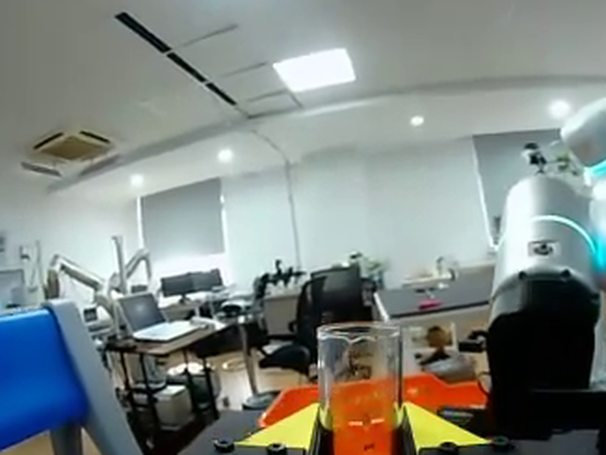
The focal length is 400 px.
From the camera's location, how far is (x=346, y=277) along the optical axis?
11.205 ft

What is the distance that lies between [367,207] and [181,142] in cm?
252.1

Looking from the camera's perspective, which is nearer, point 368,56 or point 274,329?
point 368,56

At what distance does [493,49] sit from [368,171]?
263.0cm

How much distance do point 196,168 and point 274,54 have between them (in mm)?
2643

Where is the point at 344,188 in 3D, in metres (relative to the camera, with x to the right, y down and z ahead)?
(0.557, -0.527, 5.288)

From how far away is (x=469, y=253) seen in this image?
4.827 meters

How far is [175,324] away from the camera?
90.83 inches

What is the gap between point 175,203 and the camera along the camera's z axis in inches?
234.57

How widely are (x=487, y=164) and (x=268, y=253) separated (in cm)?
326.2

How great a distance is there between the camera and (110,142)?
3894mm

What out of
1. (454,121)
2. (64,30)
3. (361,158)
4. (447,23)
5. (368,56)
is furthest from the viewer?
(361,158)

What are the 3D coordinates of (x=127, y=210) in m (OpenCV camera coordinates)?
(-2.921, -0.318, 6.096)

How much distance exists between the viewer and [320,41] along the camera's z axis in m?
2.706

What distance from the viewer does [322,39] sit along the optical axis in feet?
8.824

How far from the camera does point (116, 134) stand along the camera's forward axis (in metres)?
3.746

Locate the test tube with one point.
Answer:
(357, 407)

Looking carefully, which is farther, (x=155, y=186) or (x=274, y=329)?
(x=155, y=186)
